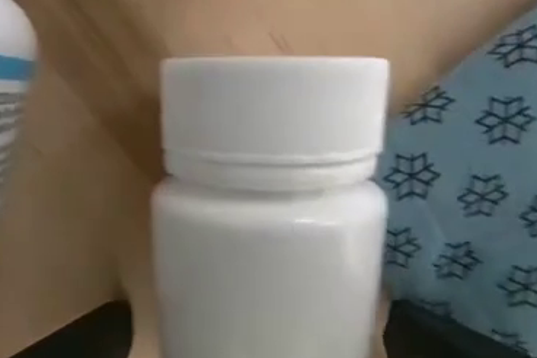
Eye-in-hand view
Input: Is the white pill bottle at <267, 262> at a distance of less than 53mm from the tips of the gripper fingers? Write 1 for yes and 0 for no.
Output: 1
